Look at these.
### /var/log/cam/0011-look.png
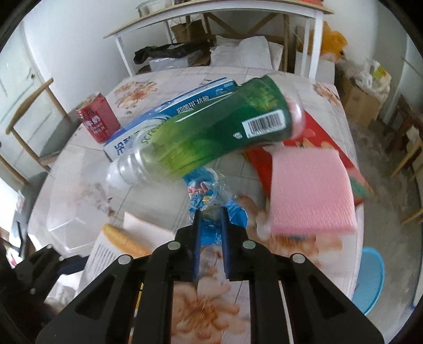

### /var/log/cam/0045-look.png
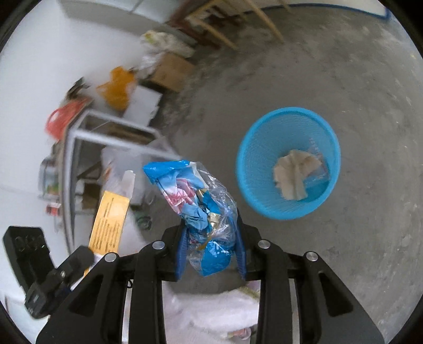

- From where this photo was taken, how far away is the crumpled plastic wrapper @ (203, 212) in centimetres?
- The camera is 9.8 centimeters from the crumpled plastic wrapper @ (203, 212).
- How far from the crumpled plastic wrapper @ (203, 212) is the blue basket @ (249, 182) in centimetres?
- Just about 31.1 centimeters.
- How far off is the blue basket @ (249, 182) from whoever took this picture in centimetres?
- Looks like 39.3 centimeters.
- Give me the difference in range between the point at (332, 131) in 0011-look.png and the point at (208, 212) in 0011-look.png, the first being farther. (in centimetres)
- Just about 8.6 centimeters.
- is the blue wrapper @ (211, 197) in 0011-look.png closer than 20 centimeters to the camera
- Yes
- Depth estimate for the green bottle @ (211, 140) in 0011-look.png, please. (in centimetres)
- Its depth is about 13.7 centimeters.
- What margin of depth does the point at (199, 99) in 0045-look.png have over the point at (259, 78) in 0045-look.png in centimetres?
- Around 33.7 centimeters deeper.
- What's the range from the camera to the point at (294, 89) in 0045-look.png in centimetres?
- Looks like 51.9 centimeters.
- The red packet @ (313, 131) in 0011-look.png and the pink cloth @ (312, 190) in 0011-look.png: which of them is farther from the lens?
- I'd go with the red packet.
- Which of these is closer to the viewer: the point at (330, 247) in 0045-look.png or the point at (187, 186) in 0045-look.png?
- The point at (187, 186) in 0045-look.png is nearer the lens.
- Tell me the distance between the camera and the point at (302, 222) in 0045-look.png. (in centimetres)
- Roughly 44.6 centimeters from the viewpoint.
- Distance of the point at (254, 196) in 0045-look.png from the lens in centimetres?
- Maybe 36.6 centimeters.
